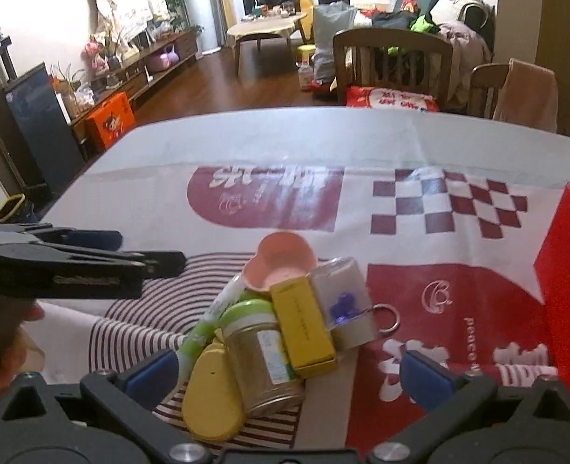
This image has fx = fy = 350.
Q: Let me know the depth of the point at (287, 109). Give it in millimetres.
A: 626
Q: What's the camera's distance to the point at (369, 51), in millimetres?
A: 1633
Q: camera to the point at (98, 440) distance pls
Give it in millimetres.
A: 51
